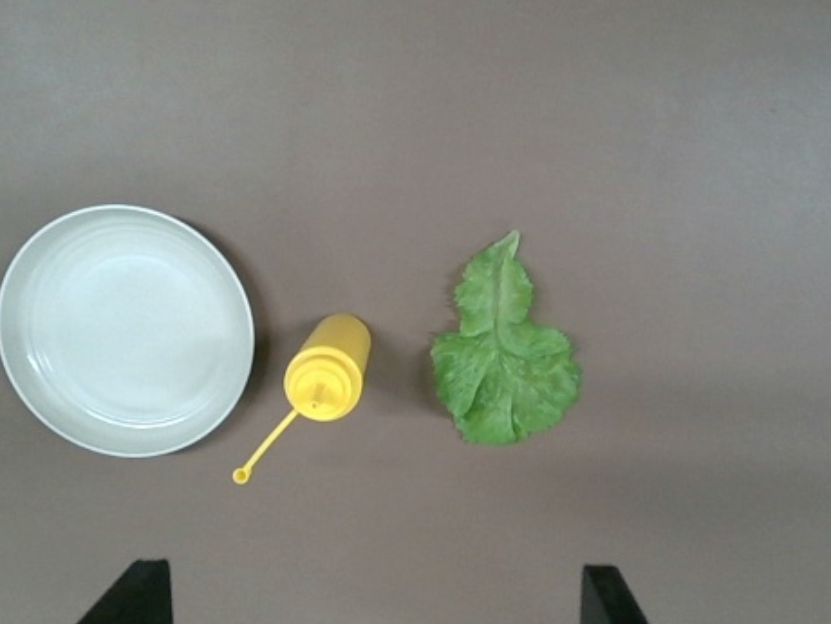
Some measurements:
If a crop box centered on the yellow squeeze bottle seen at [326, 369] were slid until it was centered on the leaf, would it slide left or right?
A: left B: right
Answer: B: right
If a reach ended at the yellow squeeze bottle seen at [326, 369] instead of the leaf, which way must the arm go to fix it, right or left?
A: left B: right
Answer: B: right
